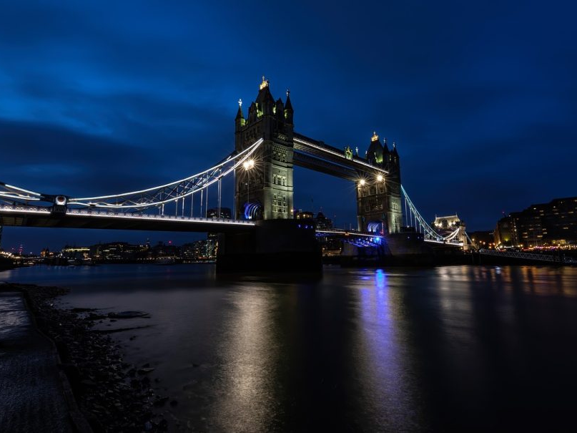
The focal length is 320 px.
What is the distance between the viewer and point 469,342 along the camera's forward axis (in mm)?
8330

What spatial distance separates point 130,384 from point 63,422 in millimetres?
2394

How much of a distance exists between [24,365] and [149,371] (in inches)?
78.1

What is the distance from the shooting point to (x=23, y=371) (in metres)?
4.71

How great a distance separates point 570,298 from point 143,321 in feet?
70.4

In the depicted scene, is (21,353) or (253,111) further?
(253,111)

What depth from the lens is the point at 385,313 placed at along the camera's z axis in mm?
12893

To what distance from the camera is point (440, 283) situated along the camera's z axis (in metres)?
29.5

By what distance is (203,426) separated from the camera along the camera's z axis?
4038 mm

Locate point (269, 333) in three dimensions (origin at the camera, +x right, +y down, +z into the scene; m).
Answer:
(-0.58, 3.46, 9.44)

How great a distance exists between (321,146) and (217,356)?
194 ft

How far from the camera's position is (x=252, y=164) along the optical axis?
52.3 metres

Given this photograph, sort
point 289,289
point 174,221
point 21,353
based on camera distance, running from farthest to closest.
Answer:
1. point 174,221
2. point 289,289
3. point 21,353

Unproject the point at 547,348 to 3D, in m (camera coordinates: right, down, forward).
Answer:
(6.16, 3.14, 7.76)

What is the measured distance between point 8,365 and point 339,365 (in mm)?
5703

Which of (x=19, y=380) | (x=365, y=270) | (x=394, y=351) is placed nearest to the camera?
(x=19, y=380)

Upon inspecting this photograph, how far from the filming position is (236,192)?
2179 inches

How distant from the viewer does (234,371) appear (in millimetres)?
6215

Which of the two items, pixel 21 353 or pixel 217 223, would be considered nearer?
pixel 21 353

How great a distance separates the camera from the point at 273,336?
29.7 feet

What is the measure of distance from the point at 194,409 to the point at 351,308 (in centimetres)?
1080

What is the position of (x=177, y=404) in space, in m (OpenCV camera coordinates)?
(-1.63, 2.75, 4.66)

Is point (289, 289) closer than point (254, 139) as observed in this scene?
Yes
